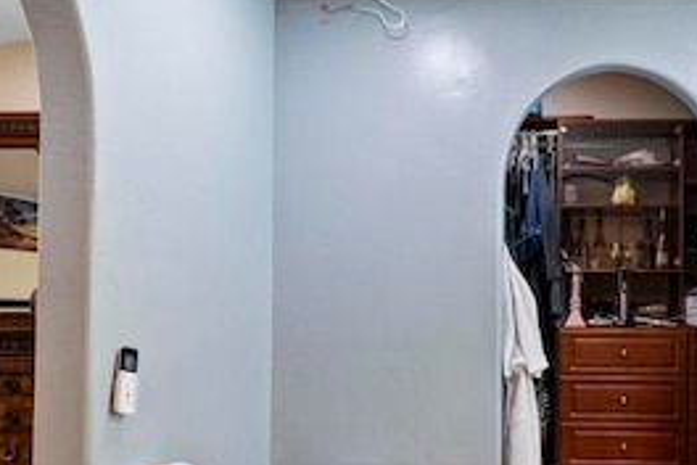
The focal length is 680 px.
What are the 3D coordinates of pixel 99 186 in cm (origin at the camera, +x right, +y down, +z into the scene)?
(-52, -9, 178)

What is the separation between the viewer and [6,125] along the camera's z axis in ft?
14.7

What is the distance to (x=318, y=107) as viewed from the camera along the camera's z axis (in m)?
2.78

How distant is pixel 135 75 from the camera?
6.46 feet

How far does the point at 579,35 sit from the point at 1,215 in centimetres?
342

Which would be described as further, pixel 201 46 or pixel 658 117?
pixel 658 117

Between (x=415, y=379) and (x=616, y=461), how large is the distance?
1.43m

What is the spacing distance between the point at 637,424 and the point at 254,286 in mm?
2032

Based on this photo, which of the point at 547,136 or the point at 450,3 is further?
the point at 547,136

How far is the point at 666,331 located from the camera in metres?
3.21

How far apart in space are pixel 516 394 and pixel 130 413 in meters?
1.52

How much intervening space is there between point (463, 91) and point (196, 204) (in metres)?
1.05

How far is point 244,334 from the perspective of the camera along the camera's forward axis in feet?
8.25

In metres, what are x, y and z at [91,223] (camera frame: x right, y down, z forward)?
(-0.53, 0.00, 1.76)

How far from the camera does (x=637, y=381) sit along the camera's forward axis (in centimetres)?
323

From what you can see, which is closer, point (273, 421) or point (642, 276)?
point (273, 421)

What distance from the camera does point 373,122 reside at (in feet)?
8.88

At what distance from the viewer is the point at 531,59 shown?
2.57 meters

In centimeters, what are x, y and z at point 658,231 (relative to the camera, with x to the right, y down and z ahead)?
(180, -2, 370)

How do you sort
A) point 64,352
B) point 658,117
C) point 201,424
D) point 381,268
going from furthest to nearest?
point 658,117
point 381,268
point 201,424
point 64,352

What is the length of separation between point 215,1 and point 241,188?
0.58m

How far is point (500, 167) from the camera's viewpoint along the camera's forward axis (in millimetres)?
2557

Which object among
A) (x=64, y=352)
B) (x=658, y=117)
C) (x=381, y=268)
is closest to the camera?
(x=64, y=352)
